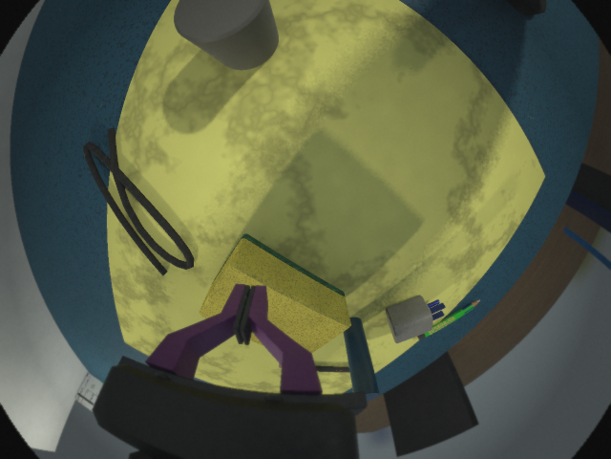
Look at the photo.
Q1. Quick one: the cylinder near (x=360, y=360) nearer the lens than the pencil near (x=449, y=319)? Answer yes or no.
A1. Yes

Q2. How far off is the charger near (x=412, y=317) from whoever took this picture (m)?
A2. 0.164

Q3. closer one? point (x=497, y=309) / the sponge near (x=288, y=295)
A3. sponge near (x=288, y=295)

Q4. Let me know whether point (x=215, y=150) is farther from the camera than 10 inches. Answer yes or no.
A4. No

